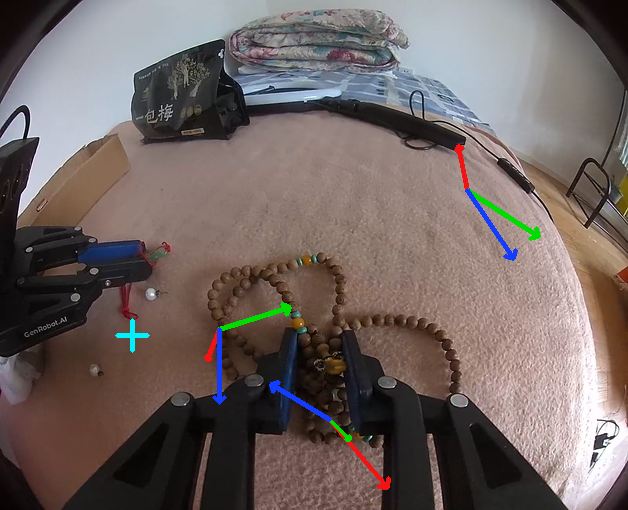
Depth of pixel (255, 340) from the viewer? ~4.8 inches
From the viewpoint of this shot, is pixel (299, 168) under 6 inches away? No
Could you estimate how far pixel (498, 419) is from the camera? ~3.5 inches
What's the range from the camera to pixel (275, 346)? ~4.8 inches
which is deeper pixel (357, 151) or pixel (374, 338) Pixel (357, 151)
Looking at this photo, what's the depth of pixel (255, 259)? ~6.1 inches
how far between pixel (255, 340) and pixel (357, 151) ~8.8 inches
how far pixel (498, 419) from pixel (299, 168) ~10.1 inches
